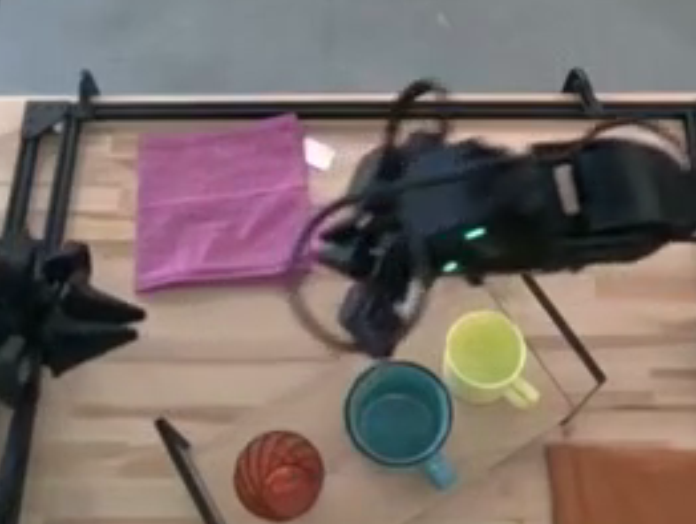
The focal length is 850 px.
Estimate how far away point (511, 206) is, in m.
0.51
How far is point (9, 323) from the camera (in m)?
0.73
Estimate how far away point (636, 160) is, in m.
0.54
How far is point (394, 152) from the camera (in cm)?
59.0
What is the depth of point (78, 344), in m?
0.74
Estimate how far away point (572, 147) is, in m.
0.56
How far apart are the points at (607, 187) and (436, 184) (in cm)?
10.9
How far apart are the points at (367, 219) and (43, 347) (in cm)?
33.2
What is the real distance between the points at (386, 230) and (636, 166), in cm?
16.5
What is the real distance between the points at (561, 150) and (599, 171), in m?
0.03
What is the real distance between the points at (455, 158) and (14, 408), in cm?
42.8
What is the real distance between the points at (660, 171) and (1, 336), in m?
0.56
